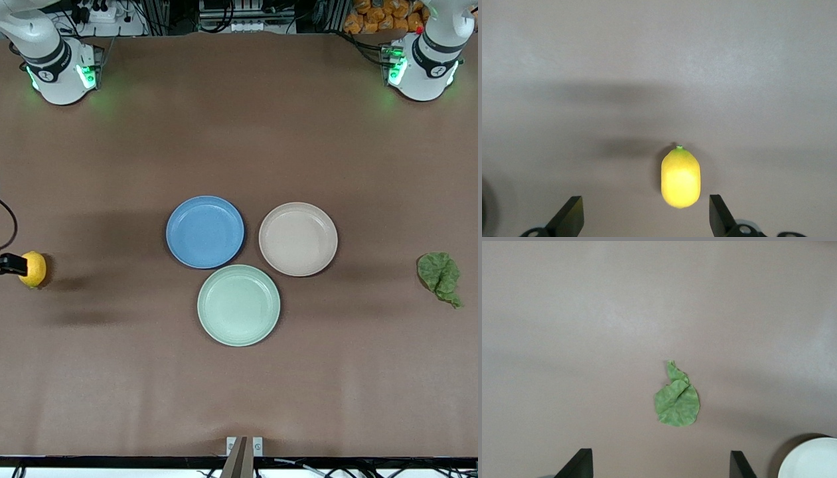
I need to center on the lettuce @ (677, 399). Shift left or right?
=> Right
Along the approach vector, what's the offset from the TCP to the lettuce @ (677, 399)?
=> Roughly 14.1 in
